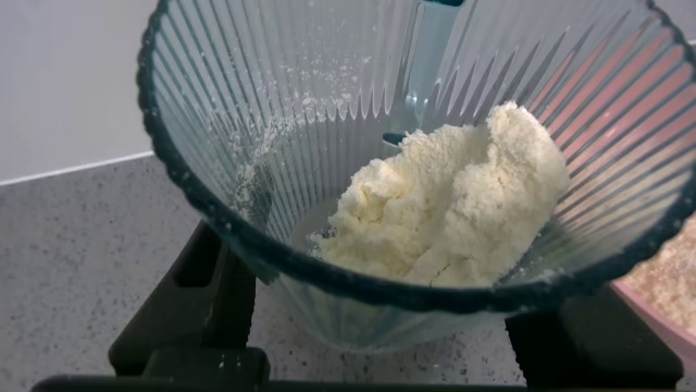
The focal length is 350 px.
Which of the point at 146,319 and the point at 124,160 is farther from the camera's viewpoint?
the point at 124,160

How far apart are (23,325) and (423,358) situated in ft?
0.88

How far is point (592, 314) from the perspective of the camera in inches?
2.85

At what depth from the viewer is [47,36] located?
0.756 ft

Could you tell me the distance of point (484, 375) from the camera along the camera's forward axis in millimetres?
174

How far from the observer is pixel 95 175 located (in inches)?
12.27

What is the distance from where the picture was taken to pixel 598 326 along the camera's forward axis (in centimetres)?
7.0

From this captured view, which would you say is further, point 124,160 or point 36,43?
point 124,160

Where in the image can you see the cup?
(326, 98)

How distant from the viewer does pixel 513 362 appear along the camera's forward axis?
175 millimetres

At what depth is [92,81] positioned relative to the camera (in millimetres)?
258

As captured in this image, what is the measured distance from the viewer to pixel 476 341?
183 millimetres

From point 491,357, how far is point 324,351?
0.09 meters

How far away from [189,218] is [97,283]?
7.6 centimetres

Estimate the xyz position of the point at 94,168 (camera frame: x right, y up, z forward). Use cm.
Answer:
(-22.6, 2.4, 31.8)

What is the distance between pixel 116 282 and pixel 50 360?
0.06m

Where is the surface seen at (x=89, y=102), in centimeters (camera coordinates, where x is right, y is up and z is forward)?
(-19.6, 7.2, 27.2)

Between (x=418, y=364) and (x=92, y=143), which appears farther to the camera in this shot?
(x=92, y=143)
